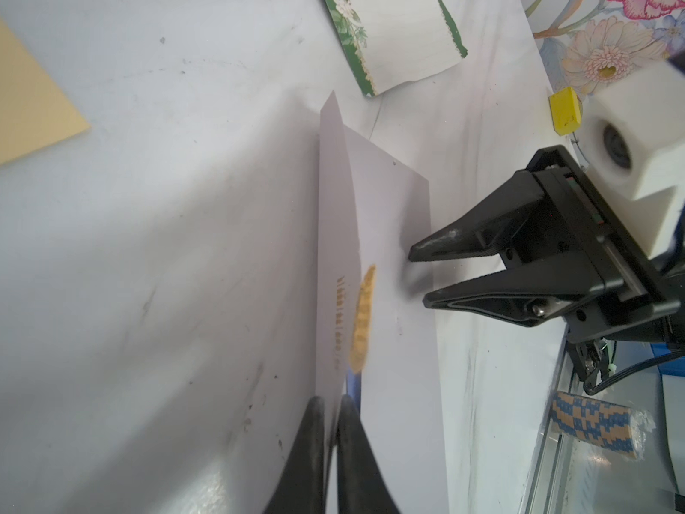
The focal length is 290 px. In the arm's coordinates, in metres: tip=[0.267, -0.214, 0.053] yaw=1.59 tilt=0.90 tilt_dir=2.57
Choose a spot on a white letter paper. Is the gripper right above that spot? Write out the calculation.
White letter paper: pixel (406, 40)
Where the gripper would land: (276, 389)
Offset right in the image: about 0.102 m
Offset up in the image: about 0.241 m
Image right, in the arm's axes = (cos(yaw), sin(yaw)) = (cos(1.59), sin(1.59)) = (-0.019, 1.000)
Image up, in the arm's axes = (-sin(yaw), cos(yaw)) = (-1.000, -0.019)
Move = offset right * image right + offset up * image up = 0.102 * (-0.019, 1.000) + 0.241 * (-1.000, -0.019) = (-0.243, 0.097) m
Target = tip + move = (0.267, -0.214) + (-0.243, 0.097) = (0.024, -0.117) m
Distance to move = sqrt((-0.243)^2 + 0.097^2) = 0.262 m
Lined up (within 0.02 m)? 0.262 >= 0.02, so no
